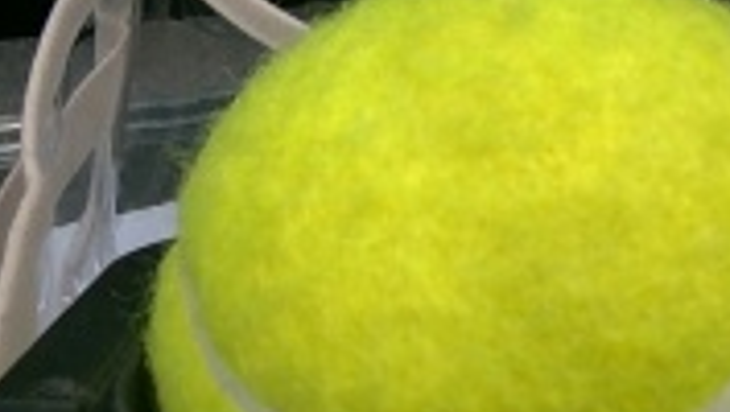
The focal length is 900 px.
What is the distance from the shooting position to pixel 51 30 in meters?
0.204

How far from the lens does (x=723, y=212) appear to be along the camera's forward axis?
0.045 m

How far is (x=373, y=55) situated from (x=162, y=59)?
244 millimetres

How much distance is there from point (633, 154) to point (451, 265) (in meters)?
0.011

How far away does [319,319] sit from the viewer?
0.150ft

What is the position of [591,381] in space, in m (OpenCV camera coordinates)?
(0.011, 0.009, 0.043)

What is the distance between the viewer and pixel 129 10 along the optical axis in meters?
0.249

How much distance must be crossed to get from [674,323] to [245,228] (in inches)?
0.92

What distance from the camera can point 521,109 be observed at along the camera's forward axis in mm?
46

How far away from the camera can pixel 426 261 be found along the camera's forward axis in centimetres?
4.4

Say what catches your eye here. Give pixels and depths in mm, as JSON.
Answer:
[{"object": "fuzzy yellow tennis ball", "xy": [550, 348], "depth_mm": 43}]

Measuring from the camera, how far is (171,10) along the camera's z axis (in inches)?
10.48

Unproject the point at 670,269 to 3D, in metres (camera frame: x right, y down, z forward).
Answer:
(0.015, 0.003, 0.044)

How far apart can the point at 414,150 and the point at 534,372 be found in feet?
0.042

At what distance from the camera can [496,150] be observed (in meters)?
0.045
